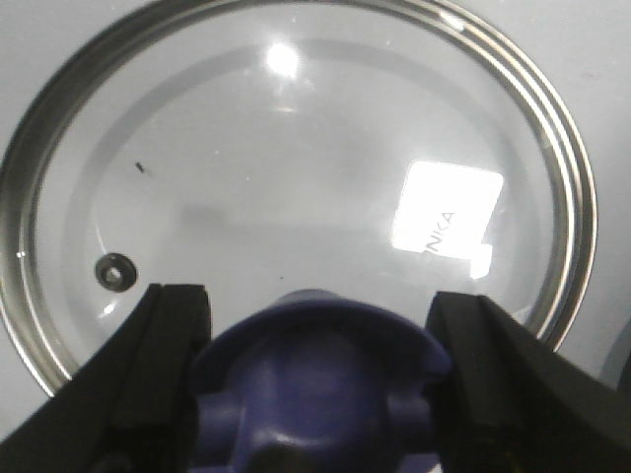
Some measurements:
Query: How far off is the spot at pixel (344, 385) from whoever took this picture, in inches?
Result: 4.2 inches
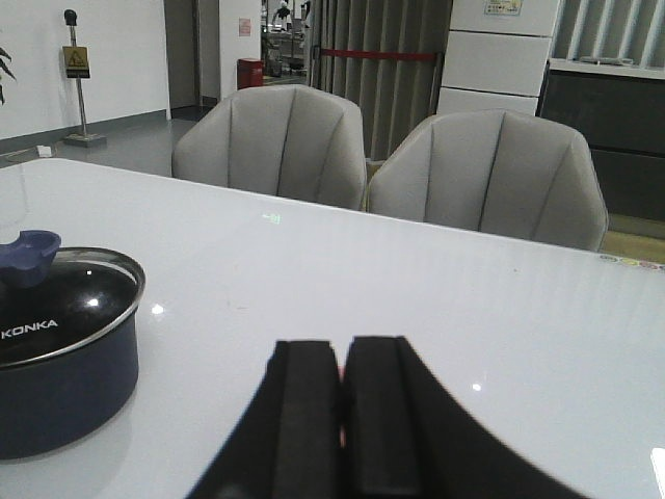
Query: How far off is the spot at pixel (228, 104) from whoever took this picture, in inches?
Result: 49.9 inches
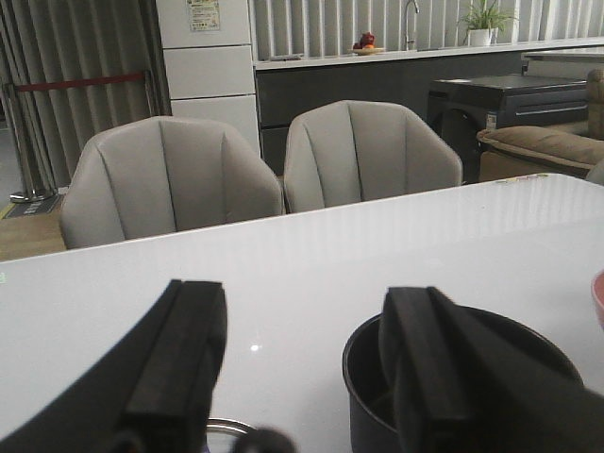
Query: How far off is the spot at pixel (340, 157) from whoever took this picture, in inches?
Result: 48.8 inches
